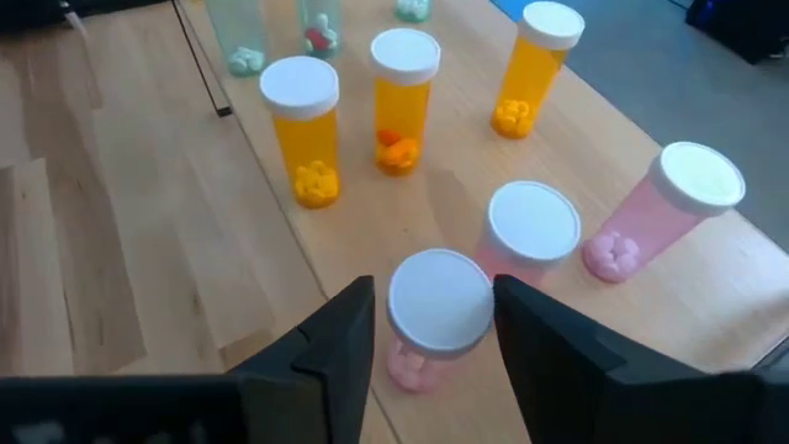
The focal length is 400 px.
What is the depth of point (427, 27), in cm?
26.3
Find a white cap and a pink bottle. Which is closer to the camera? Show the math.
White cap: pixel (439, 306), depth: about 9.8 cm
Pink bottle: pixel (692, 186), depth: about 13.7 cm
Compare the depths: 9.8 < 13.7
Closer to the camera: white cap
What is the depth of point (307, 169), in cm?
16.3
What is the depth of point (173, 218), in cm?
33.7
